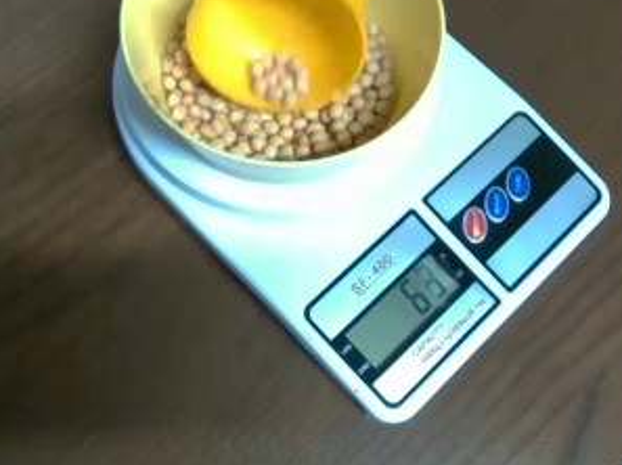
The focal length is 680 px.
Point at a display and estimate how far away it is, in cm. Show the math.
Pixel: (426, 288)
Edges: (360, 351), (445, 270)
Size in the image = √((445 − 360)² + (351 − 270)²) = 117 px
Real size ≈ 5.1 cm
Depth = focal length × real size / size in the image = 680 × 5.1 / 117 = 29.6 cm
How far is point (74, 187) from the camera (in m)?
0.313
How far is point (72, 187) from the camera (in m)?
0.313
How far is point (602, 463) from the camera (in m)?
0.286
